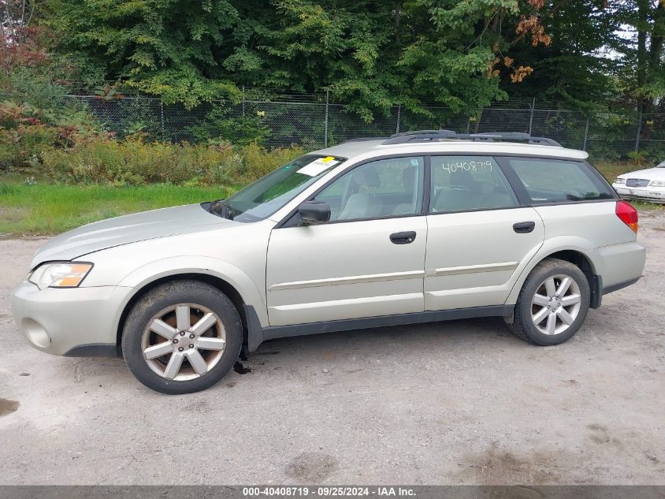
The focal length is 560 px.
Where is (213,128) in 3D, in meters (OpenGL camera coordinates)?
(-3.50, 3.56, -16.49)

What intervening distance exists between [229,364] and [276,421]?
60 cm

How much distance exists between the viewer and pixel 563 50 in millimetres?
20432

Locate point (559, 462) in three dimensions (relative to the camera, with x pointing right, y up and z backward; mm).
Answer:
(1251, -1170, -3093)

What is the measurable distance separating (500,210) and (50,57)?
1639cm

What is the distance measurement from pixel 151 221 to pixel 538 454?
3.09 m

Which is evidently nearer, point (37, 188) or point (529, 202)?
point (529, 202)

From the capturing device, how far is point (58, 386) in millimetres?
3886

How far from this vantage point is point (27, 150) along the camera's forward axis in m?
13.3

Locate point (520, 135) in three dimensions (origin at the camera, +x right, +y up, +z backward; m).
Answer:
(1.71, 1.03, -5.11)

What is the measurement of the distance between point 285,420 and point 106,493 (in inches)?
43.2

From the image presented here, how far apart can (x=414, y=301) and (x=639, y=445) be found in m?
1.72

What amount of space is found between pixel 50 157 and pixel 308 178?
10327mm

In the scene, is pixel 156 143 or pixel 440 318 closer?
pixel 440 318

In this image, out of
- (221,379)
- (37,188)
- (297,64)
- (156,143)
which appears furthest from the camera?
(297,64)

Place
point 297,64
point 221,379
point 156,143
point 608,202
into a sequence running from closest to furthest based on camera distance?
point 221,379 < point 608,202 < point 156,143 < point 297,64

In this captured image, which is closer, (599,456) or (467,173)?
(599,456)

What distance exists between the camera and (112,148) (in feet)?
42.5

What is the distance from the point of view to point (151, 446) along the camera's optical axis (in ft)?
10.5

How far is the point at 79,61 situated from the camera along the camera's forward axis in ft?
54.7

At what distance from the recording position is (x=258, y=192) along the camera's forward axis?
4680 mm

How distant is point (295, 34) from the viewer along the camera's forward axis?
17.3 m

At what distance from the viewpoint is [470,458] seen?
3115 mm
